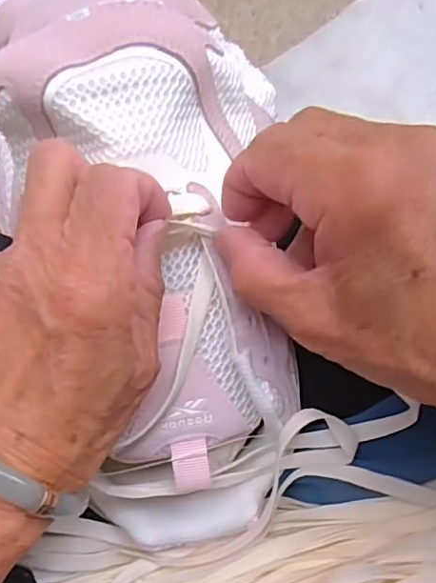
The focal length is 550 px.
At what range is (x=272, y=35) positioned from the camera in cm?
72.5

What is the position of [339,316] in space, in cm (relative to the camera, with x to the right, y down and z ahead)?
(3.8, 0.9, 17.9)

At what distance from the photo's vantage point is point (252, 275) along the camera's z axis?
0.196 m

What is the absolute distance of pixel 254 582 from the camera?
0.819 ft

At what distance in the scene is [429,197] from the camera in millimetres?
161

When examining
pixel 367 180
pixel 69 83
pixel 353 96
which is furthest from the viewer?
pixel 353 96

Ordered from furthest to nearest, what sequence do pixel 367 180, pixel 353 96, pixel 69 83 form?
pixel 353 96, pixel 69 83, pixel 367 180

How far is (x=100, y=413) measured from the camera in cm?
17.0

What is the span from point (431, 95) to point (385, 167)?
66.5 centimetres

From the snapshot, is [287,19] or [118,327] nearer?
[118,327]

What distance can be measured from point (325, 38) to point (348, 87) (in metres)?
0.065

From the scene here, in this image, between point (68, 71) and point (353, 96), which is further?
point (353, 96)

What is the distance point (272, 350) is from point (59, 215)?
4.15 inches

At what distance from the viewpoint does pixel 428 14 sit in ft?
2.458

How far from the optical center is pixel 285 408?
0.762 ft

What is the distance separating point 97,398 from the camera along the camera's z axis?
0.167 meters

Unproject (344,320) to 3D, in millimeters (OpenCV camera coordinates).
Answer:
(39, 10, 178)

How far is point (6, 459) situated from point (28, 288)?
0.054m

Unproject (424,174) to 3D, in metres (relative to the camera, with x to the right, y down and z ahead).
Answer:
(0.056, -0.031, 0.162)

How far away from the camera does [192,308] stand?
225 millimetres

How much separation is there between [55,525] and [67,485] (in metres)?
0.079

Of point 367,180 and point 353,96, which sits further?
point 353,96

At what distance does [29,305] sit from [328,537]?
18.1 cm
